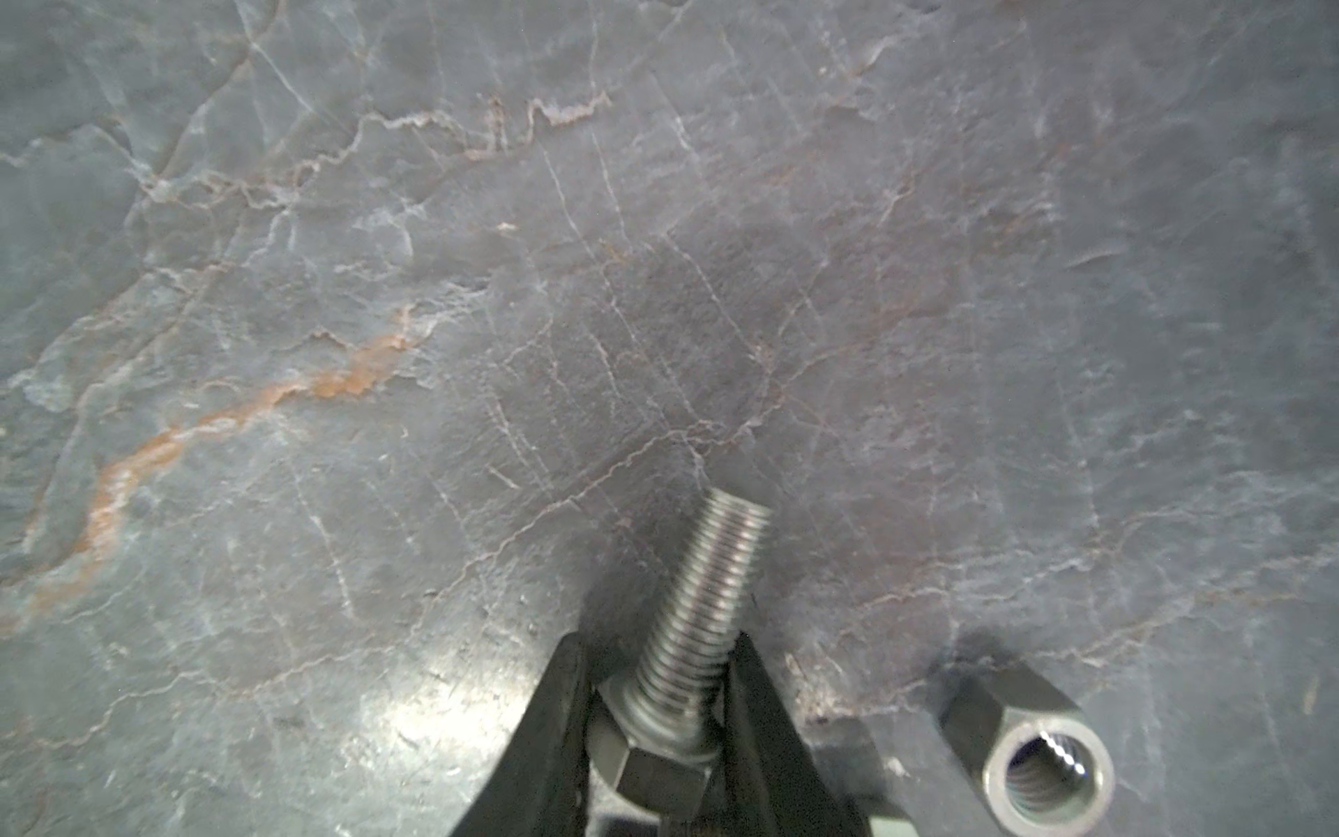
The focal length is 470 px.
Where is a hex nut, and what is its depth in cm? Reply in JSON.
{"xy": [1034, 757], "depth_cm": 9.6}
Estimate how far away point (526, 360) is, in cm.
9.6
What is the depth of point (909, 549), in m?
0.10
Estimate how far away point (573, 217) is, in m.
0.10
